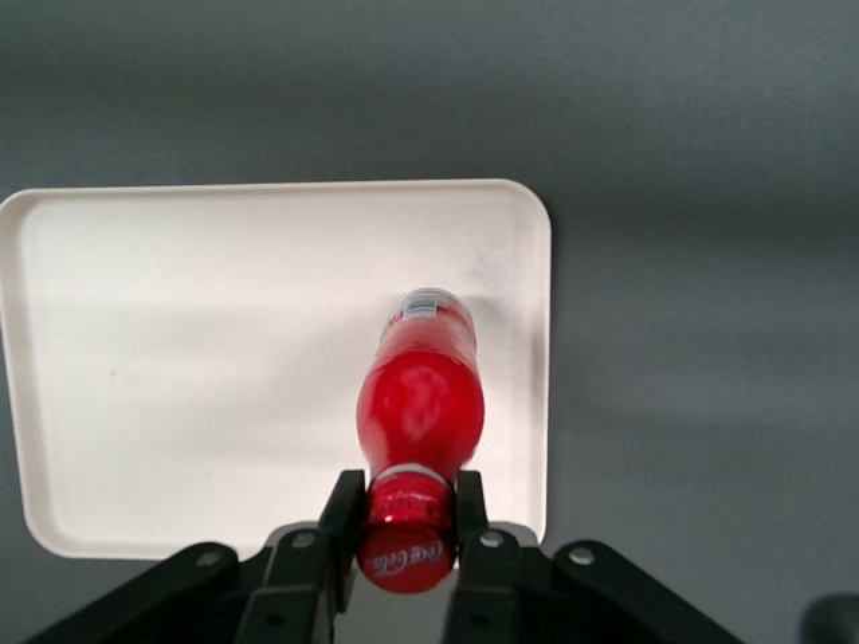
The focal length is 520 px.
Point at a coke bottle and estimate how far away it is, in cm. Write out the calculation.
Position in the image: (422, 395)
Endpoints: (360, 440), (477, 440)
Size in the image = 477 - 360 = 117 px
Actual size ≈ 4.1 cm
Depth = focal length · actual size / size in the image = 520 · 4.1 / 117 = 18.2 cm
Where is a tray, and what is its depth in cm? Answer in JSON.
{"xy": [192, 329], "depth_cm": 36.2}
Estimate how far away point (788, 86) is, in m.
0.320
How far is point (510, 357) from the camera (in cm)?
35.2
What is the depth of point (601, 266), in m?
0.342
